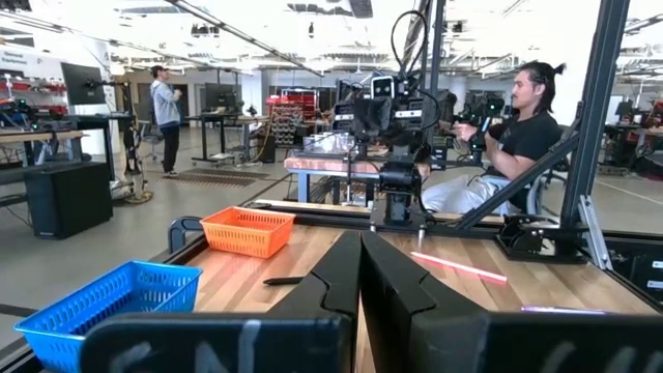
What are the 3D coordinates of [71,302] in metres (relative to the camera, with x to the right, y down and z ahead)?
(-0.293, 0.126, 0.372)

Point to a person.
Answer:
[518,136]

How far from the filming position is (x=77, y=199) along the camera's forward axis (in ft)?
9.179

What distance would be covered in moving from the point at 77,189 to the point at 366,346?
3257mm

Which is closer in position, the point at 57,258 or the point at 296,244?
the point at 296,244

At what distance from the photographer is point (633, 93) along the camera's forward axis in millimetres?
4274

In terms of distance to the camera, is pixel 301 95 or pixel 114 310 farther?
pixel 301 95

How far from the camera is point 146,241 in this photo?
2695 mm

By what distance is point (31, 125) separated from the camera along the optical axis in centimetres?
292.3

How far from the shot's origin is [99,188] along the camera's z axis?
302.2 cm

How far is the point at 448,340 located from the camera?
4.6 centimetres

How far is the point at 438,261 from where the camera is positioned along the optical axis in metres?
0.619

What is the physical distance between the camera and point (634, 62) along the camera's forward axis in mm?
4136

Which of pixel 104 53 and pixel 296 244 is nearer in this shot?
pixel 296 244

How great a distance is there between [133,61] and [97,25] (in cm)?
55.8

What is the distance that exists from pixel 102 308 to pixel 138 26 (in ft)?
17.366

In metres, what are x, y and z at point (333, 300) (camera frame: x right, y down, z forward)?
(0.000, 0.020, 0.062)

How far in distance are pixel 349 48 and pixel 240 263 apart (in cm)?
448.0
